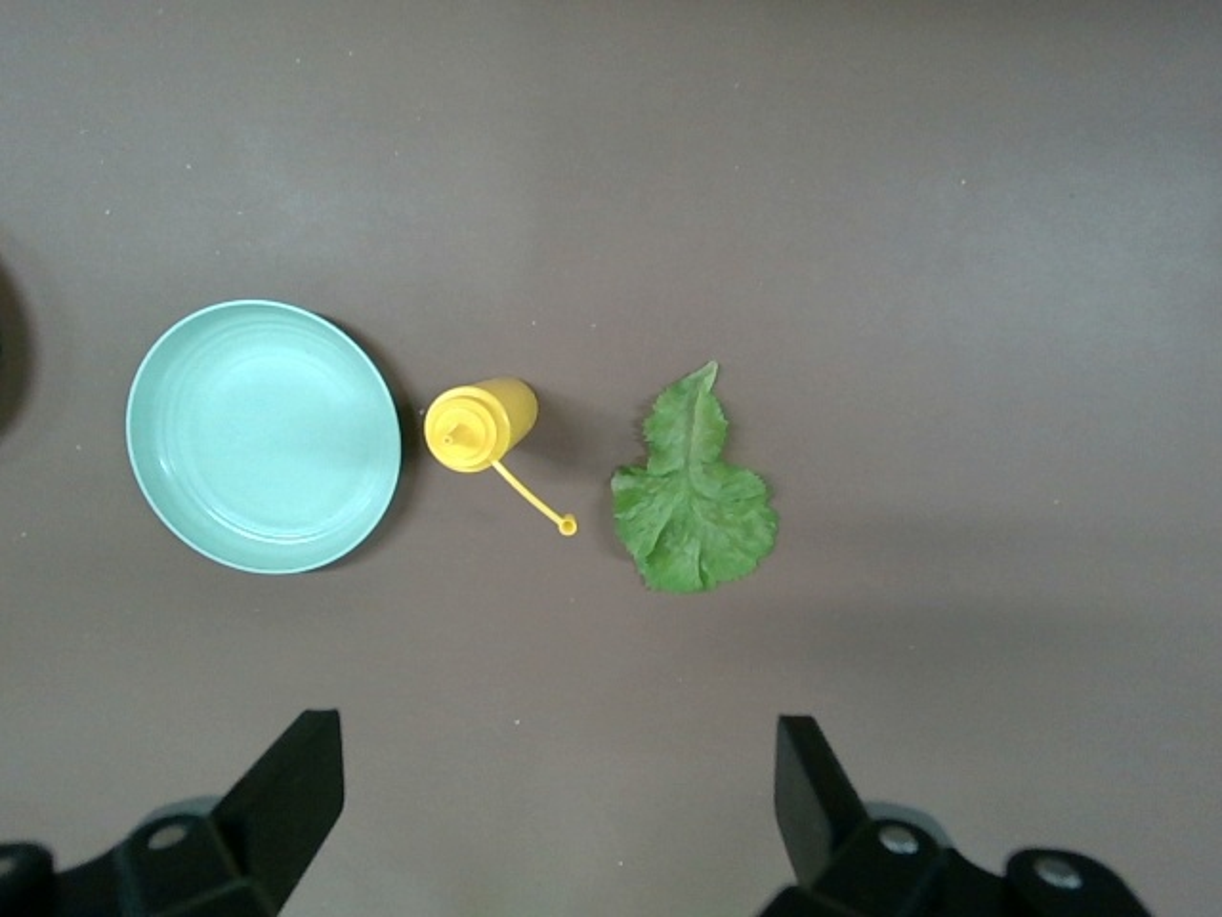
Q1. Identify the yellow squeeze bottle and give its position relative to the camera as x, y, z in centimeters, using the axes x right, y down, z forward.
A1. (-7.2, -2.0, 39.6)

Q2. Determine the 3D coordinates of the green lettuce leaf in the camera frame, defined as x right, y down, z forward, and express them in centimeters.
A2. (5.5, 3.1, 54.5)

